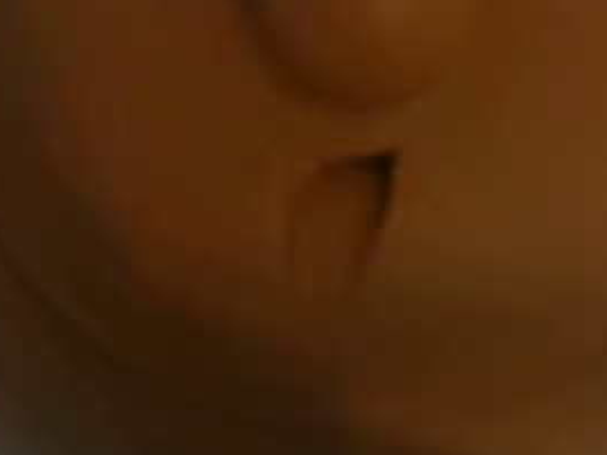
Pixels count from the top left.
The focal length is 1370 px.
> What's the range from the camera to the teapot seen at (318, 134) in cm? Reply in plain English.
The depth at the teapot seen at (318, 134) is 9.1 cm.
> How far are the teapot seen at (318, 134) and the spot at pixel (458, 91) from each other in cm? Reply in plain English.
The straight-line distance between the teapot seen at (318, 134) and the spot at pixel (458, 91) is 1.0 cm.
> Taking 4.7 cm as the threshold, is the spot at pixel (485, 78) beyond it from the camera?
yes
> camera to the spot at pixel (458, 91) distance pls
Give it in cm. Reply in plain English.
The spot at pixel (458, 91) lies at roughly 9.2 cm from the camera.
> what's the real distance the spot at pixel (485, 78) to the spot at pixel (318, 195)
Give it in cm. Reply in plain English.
The straight-line distance between the spot at pixel (485, 78) and the spot at pixel (318, 195) is 1.4 cm.
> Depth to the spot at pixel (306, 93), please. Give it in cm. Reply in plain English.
The distance from the camera to the spot at pixel (306, 93) is 9.1 cm.
